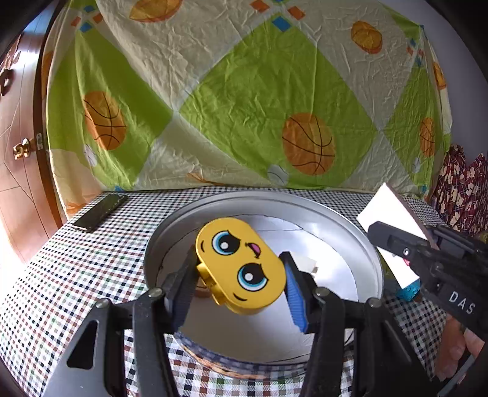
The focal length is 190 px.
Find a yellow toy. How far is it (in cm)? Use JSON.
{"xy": [241, 266], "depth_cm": 10.2}
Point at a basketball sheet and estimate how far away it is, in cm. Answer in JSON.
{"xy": [244, 101], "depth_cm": 35.9}
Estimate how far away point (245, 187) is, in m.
0.495
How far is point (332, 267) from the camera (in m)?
0.238
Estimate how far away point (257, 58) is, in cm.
30.7
